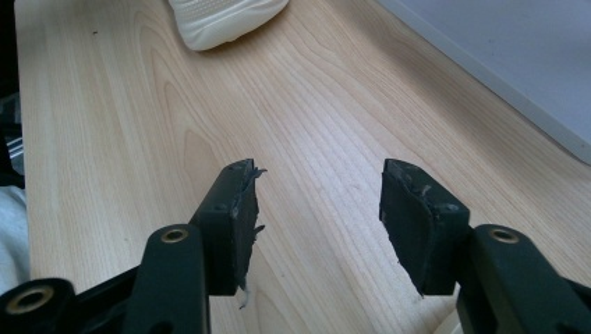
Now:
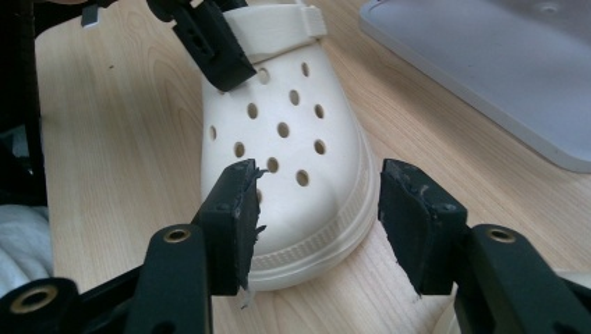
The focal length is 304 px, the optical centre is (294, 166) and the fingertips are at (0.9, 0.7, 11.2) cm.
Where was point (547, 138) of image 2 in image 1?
[573, 129]
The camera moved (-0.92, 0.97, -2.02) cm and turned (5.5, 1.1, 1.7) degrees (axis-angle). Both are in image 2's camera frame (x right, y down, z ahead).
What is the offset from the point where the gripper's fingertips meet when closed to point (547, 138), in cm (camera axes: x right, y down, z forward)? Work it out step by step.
Same point in image 1: (573, 129)
Lens distortion: small
With the camera's turn undone = (573, 129) rotated by (-5.5, -1.1, -1.7) degrees = (559, 151)
Parallax in y = 151 - 138 = 13 px
Pixels from centre = 151 - 166 = -15 px
Depth = (focal length * move down - pixels from centre * move ahead) / parallax = (304 * 0.97 - (-15) * (-2.02)) / 13 = (294.88 - 30.3) / 13 = 264.58 / 13 = 20.4 cm
Right of the camera = (x - centre x) * depth / focal length = (547 - 294) * 20.4 / 304 = 17.0 cm
Down from the camera = (y - centre y) * depth / focal length = (138 - 166) * 20.4 / 304 = -1.9 cm
From the fingertips = (right, down, depth) - fingertips = (17.0, -1.9, 20.4) - (0.9, 0.7, 11.2) = (16.1, -2.6, 9.2) cm
Is that point where the fingertips would close? no
